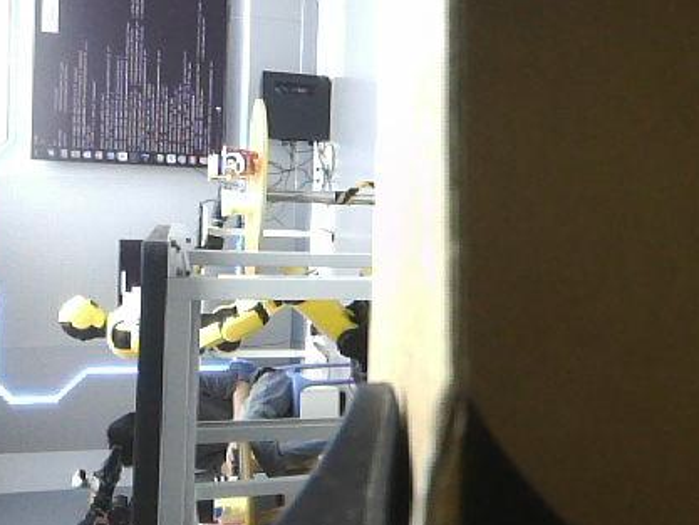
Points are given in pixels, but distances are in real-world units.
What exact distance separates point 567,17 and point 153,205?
3972mm

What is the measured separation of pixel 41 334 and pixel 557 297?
415.7 centimetres

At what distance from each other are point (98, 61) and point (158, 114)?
0.35 meters

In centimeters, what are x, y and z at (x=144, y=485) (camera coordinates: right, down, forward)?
(-34.5, 37.8, 146.3)

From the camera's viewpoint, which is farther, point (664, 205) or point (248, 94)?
point (248, 94)

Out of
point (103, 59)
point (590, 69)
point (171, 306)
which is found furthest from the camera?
point (103, 59)

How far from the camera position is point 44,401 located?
4025mm

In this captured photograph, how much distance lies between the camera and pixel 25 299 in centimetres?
395.2

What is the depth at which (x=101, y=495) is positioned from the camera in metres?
1.82

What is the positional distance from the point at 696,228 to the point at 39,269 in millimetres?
4107

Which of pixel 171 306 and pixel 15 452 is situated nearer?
pixel 171 306

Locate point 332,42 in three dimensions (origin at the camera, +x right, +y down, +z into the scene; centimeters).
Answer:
(-8.0, -104.9, 392.2)

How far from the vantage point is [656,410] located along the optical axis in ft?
0.33

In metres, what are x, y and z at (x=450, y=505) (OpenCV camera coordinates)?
(0.010, 0.024, 0.085)

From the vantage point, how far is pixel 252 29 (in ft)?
12.74

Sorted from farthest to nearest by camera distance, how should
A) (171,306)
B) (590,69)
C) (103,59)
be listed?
1. (103,59)
2. (171,306)
3. (590,69)

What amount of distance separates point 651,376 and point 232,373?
10.757ft

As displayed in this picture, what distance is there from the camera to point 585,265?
9.7 cm

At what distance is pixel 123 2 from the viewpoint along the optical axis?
377.7 cm

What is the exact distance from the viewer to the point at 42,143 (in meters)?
3.82

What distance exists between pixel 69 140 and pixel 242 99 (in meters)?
0.79

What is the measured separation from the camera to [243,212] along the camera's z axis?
2.86m

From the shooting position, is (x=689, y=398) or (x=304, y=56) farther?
(x=304, y=56)
